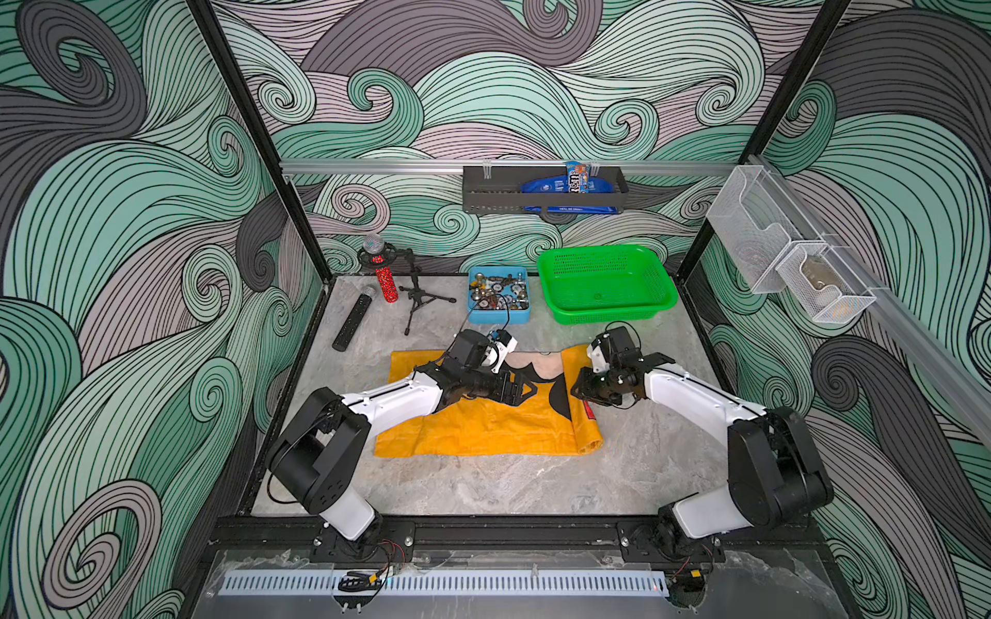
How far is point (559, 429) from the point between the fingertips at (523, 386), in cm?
15.1
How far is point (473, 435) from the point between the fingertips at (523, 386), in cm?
17.1
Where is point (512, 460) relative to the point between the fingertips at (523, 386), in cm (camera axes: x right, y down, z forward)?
-2.4, 17.1, 0.3
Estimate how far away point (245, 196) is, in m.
0.875
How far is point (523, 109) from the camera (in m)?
0.878
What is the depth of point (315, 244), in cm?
116.3
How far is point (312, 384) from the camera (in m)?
0.979
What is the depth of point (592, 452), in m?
0.846
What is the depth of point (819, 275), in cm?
68.6
